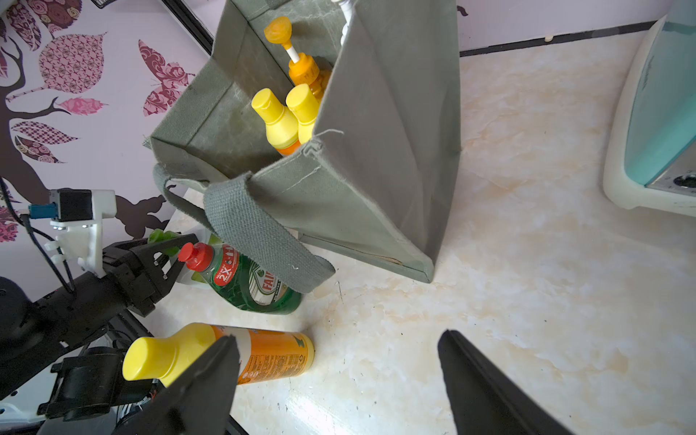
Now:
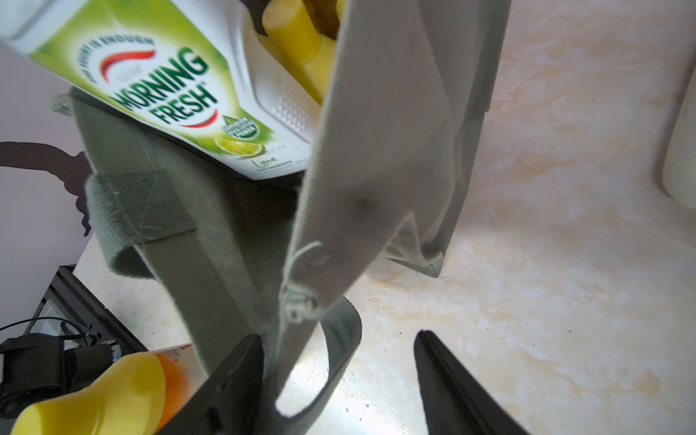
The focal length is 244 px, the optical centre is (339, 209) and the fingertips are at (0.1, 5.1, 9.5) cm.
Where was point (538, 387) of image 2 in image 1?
[524, 373]
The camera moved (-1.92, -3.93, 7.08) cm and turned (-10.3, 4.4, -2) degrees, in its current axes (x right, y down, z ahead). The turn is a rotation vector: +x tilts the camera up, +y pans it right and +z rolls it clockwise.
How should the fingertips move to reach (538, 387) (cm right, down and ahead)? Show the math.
Match in image 1: (524, 373)
Lens distortion: small
Corrected for the turn = (524, 373) rotated by (10.3, -4.4, 2) degrees = (477, 315)
Disparity in y = 315 - 387 = -72 px
Pixels from centre = 315 - 209 = 106 px
Depth = (focal length * move down - pixels from centre * move ahead) / disparity = (244 * (-3.93) - 106 * 7.08) / (-72) = (-958.92 - 750.48) / (-72) = -1709.4 / (-72) = 23.7 cm
Right of the camera: about 19.4 cm
Down from the camera: about 16.2 cm
Offset = (right, down, depth) - fingertips = (19.4, 16.2, 23.7) - (0.1, 5.1, 9.5) = (19.3, 11.1, 14.2) cm
Would the fingertips close on that exact spot? no
